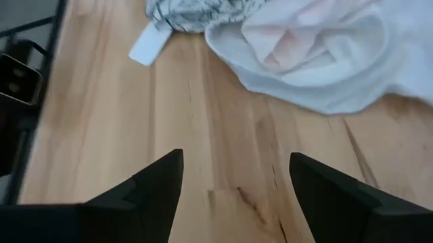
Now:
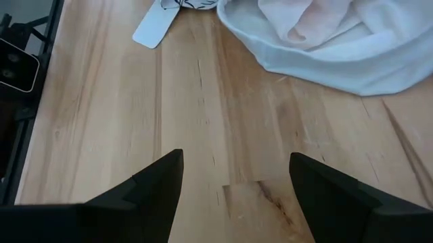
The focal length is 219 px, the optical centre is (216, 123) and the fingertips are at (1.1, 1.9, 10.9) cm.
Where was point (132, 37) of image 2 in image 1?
[129, 55]
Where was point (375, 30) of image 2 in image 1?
[337, 59]
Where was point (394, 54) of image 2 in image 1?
[352, 80]
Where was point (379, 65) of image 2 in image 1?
[339, 89]
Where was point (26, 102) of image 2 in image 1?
[28, 114]
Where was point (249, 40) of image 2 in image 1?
[232, 65]
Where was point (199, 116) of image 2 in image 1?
[188, 128]
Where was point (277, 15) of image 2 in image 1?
[257, 41]
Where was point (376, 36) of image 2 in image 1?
[337, 64]
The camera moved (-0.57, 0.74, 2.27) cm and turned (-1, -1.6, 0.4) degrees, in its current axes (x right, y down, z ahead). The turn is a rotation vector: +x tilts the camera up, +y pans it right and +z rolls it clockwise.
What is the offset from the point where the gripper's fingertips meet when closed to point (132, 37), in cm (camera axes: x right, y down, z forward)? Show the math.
Match in image 1: (129, 55)
Lens distortion: small
Without the rotation = (129, 55) rotated by (1, 1.6, -0.4) degrees = (135, 52)
Shift in y = 52 - 37 = 15 px
Pixels from centre = 52 - 123 = -71 px
Depth = (focal length * move down - pixels from centre * move ahead) / shift = (219 * 0.74 - (-71) * 2.27) / 15 = (162.06 - (-161.17)) / 15 = 323.23 / 15 = 21.5 cm
Right of the camera = (x - centre x) * depth / focal length = (132 - 216) * 21.5 / 219 = -8.2 cm
Down from the camera = (y - centre y) * depth / focal length = (37 - 123) * 21.5 / 219 = -8.4 cm
From the fingertips = (right, down, depth) - fingertips = (-8.2, -8.4, 21.5) - (1.1, 1.9, 10.9) = (-9.3, -10.3, 10.6) cm
Is that point where the fingertips would close? no
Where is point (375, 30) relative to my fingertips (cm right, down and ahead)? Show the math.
Match in image 1: (337, 59)
Lens distortion: small
Without the rotation = (337, 59) rotated by (1, 1.6, -0.4) degrees = (345, 53)
Shift in x = 345 - 375 = -30 px
Pixels from centre = 345 - 216 = 129 px
Depth = (focal length * move right - pixels from centre * move ahead) / shift = (219 * (-0.57) - 129 * 2.27) / (-30) = (-124.83 - 292.83) / (-30) = -417.66 / (-30) = 13.9 cm
Right of the camera = (x - centre x) * depth / focal length = (375 - 216) * 13.9 / 219 = 10.1 cm
Down from the camera = (y - centre y) * depth / focal length = (30 - 123) * 13.9 / 219 = -5.9 cm
From the fingertips = (right, down, depth) - fingertips = (10.1, -5.9, 13.9) - (1.1, 1.9, 10.9) = (9.0, -7.8, 3.0) cm
Is that point where the fingertips would close? no
